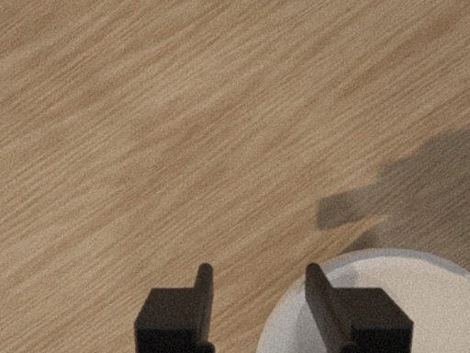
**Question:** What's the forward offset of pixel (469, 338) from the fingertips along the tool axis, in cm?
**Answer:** 1.7 centimeters

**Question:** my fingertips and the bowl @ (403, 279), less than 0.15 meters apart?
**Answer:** yep

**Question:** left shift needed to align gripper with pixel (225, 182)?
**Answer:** yep

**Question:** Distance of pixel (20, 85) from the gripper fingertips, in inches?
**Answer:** 5.7 inches

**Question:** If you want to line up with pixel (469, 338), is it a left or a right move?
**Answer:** right

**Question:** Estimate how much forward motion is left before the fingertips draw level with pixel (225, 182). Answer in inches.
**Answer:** 1.5 inches

